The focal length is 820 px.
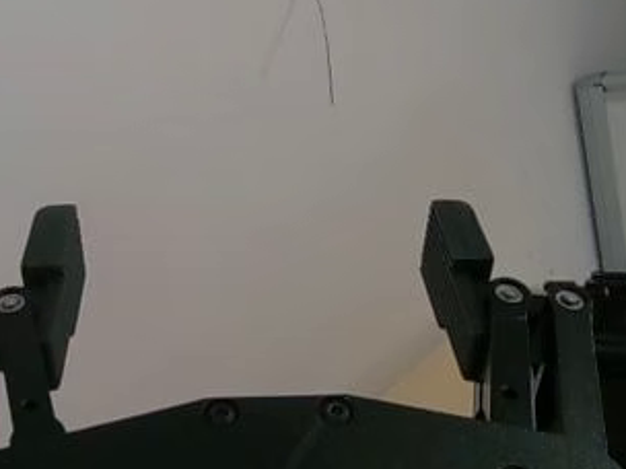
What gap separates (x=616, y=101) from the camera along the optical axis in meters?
0.973

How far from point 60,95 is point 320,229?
26.1cm

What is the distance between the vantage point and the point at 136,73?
1.783 feet

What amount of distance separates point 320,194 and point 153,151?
0.569ft

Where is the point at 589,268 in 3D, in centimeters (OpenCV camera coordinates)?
(34.5, 4.0, 105.5)

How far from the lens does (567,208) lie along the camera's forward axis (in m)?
1.008

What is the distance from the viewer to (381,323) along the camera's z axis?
75.1cm

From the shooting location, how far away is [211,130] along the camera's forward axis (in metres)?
0.595

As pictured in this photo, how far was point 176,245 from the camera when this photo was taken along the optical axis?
0.577 metres

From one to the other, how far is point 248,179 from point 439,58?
282mm

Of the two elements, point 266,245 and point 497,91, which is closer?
point 266,245

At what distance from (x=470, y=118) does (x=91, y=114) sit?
0.449 metres

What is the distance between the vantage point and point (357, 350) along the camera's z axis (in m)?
0.728

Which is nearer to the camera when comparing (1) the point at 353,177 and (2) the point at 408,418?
(2) the point at 408,418

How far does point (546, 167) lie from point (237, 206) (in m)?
0.481

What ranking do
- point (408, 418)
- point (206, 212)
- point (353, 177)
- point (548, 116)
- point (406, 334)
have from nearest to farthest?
point (408, 418) < point (206, 212) < point (353, 177) < point (406, 334) < point (548, 116)

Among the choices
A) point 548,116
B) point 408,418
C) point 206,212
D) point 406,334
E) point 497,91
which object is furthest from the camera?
point 548,116

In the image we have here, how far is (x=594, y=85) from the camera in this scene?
98.5 centimetres

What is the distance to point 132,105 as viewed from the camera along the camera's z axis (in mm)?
542

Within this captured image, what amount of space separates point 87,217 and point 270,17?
0.227 metres

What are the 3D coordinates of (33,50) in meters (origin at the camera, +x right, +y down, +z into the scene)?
(-0.173, -0.114, 0.485)

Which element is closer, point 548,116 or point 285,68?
point 285,68

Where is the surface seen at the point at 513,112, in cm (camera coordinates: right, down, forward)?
(22.0, -13.6, 90.6)
